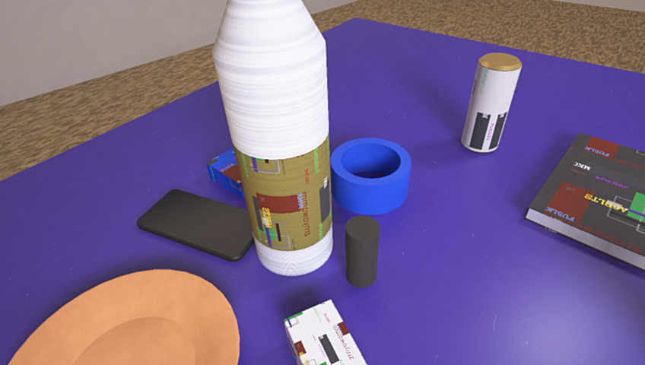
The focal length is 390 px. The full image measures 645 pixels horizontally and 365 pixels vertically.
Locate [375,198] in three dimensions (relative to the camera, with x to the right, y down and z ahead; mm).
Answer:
(64, 20, 466)

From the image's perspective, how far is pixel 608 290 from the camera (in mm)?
387

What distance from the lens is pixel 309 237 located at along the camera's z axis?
0.386m

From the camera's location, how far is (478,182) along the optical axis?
0.523m

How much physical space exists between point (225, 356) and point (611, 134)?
2.070 ft

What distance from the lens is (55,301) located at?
1.324 feet

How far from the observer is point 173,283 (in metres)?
0.393

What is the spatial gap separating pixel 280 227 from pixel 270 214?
0.019 meters

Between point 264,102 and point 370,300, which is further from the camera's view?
point 370,300

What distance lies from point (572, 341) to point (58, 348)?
464 millimetres

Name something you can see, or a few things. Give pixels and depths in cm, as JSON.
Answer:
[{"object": "cylinder", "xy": [361, 250], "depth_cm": 36.4}, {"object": "phone", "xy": [200, 224], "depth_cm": 47.0}, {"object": "can", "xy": [490, 101], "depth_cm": 51.7}]

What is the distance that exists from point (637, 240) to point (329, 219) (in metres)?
0.326

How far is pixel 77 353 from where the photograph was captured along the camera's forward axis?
35.3 centimetres

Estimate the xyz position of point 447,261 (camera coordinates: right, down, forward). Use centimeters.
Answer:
(13.7, 8.6, 42.3)

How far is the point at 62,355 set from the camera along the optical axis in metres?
0.349

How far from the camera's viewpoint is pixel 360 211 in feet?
1.580

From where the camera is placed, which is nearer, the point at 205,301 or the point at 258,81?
the point at 258,81

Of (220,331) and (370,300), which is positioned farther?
(370,300)
